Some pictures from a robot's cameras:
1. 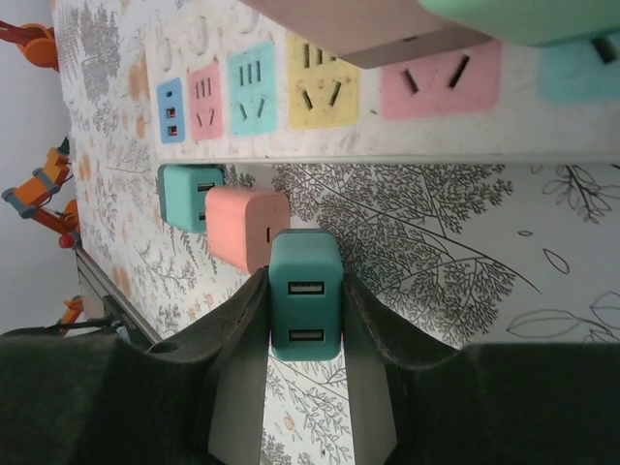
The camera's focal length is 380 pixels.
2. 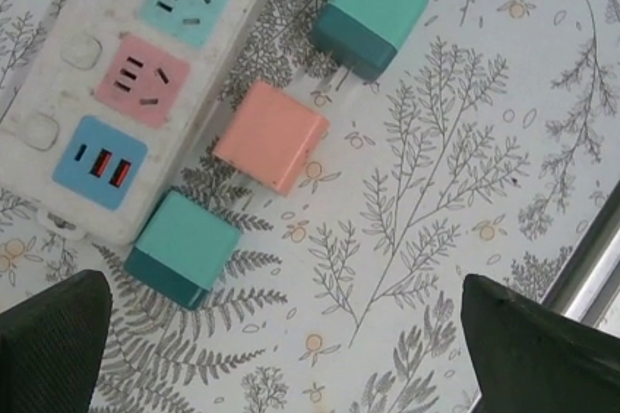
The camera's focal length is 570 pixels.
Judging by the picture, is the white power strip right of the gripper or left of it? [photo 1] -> right
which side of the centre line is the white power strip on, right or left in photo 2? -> left
